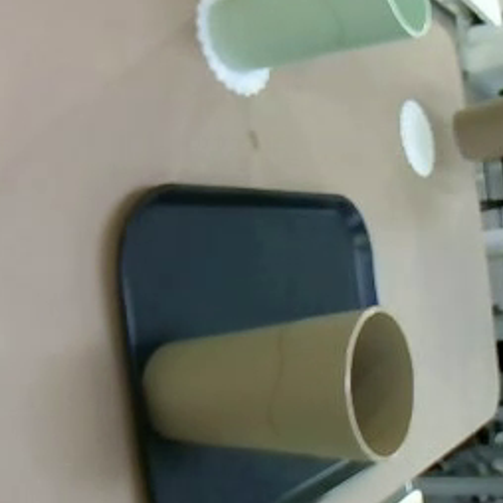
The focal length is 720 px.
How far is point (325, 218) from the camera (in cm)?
67.0
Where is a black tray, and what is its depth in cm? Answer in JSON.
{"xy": [212, 258], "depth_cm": 52.6}
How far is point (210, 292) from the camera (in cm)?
51.9
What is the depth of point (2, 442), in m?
0.36
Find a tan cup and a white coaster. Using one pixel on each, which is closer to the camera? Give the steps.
Tan cup: pixel (319, 387), depth ≈ 36.6 cm
White coaster: pixel (244, 82), depth ≈ 57.8 cm
Comparison: 36.6 < 57.8
Closer: tan cup
